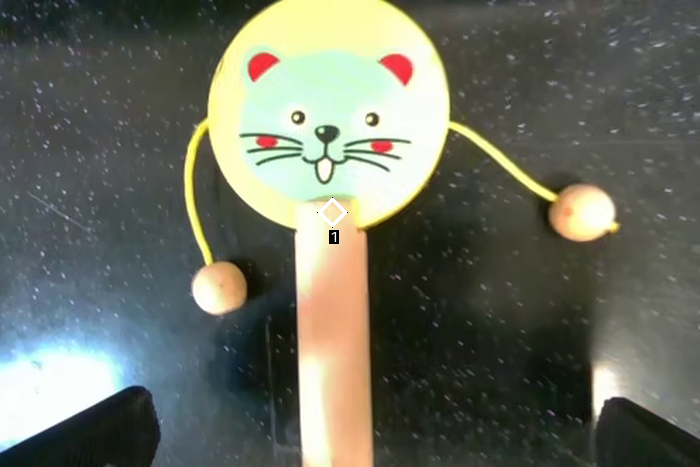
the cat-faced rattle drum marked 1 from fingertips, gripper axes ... 8 millimetres left, 43 millimetres up, 1 millimetre forward
